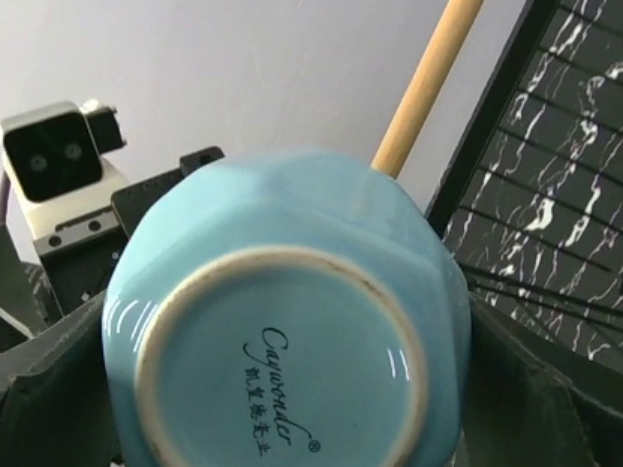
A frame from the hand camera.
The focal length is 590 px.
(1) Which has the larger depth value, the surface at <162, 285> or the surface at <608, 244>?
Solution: the surface at <608, 244>
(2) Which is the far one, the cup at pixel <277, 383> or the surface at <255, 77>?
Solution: the surface at <255, 77>
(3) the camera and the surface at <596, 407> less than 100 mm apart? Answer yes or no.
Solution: yes
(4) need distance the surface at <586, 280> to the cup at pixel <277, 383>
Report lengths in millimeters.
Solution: approx. 415 mm
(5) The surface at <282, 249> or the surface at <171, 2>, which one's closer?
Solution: the surface at <282, 249>
